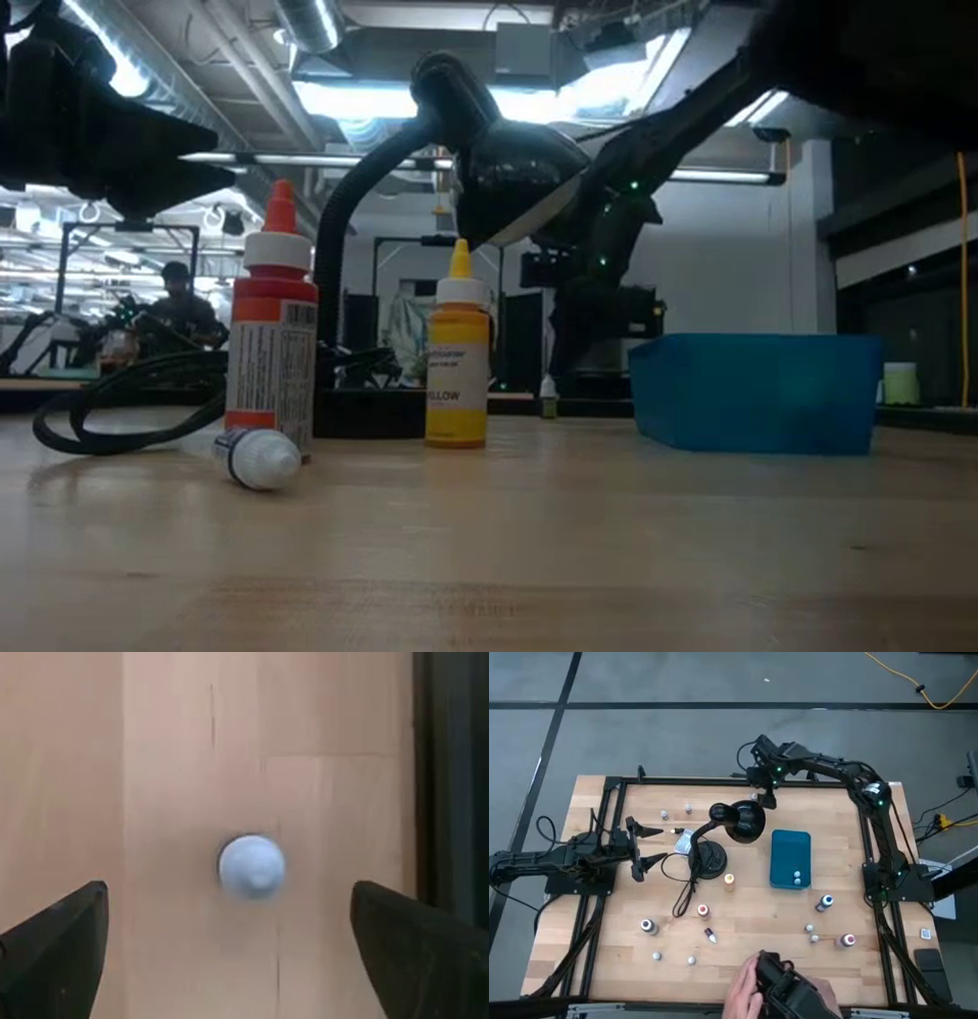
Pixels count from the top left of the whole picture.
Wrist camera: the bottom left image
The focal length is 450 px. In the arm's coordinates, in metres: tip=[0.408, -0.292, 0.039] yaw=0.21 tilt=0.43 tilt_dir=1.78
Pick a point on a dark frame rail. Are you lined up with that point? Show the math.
Dark frame rail: at (463, 736)
Where the gripper would land: (210, 896)
Error right in the picture: about 0.077 m
Error up in the picture: about 0.050 m
Picture right, in the arm's axes = (cos(yaw), sin(yaw)) = (cos(0.21), sin(0.21)) = (0.978, 0.208)
Picture up, in the arm's axes = (-sin(yaw), cos(yaw)) = (-0.208, 0.978)
Move = error right * picture right + error up * picture up = 0.077 * (0.978, 0.208) + 0.050 * (-0.208, 0.978) = (0.065, 0.065) m
Goal = tip + move = (0.408, -0.292) + (0.065, 0.065) = (0.473, -0.227) m
Distance to move = sqrt(0.065^2 + 0.065^2) = 0.092 m
Lined up (within 0.02 m)? 0.092 >= 0.02, so no
